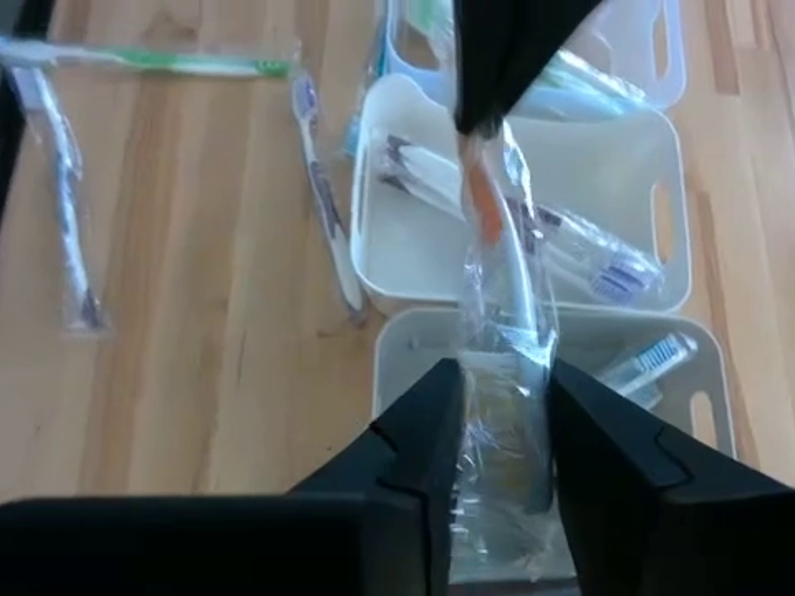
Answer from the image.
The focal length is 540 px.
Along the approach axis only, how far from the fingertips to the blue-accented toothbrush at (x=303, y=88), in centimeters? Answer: 32.3 centimeters in the pointing direction.
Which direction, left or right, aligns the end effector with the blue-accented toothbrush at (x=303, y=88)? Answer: It's left for the blue-accented toothbrush at (x=303, y=88).
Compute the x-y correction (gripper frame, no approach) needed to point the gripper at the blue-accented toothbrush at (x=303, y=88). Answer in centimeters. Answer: Move 12.6 centimeters to the left and 5.8 centimeters up.
